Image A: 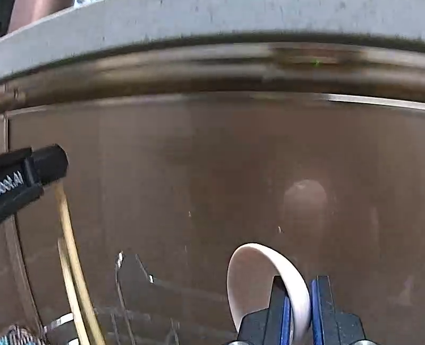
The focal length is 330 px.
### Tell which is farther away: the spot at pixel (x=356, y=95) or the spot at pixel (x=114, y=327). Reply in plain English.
Looks like the spot at pixel (x=114, y=327).

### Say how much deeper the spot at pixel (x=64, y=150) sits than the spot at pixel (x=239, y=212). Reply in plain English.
I'd say 50 millimetres.

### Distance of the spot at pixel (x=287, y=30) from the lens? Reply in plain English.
It's roughly 170 millimetres from the lens.

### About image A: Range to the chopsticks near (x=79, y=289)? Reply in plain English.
Somewhere near 171 millimetres.

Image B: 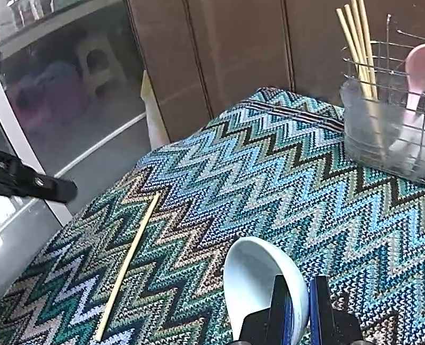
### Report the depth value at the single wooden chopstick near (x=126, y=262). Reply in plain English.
336 millimetres or so.

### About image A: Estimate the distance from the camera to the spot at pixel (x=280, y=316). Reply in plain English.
That's 92 millimetres.

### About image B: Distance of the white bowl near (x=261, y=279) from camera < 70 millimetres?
nope

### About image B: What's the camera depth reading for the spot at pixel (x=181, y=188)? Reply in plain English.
The camera is 408 millimetres from the spot at pixel (x=181, y=188).

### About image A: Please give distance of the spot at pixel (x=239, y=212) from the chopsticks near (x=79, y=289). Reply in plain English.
109 millimetres or so.

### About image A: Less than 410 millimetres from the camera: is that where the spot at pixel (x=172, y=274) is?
yep

